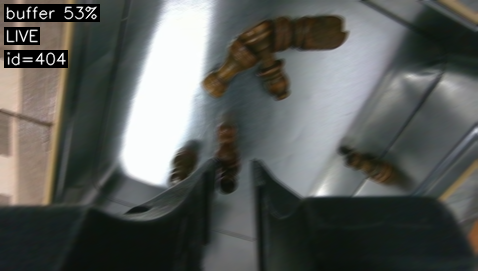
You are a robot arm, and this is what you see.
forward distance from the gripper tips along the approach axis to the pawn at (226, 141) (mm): 11
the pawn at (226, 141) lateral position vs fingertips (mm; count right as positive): -4
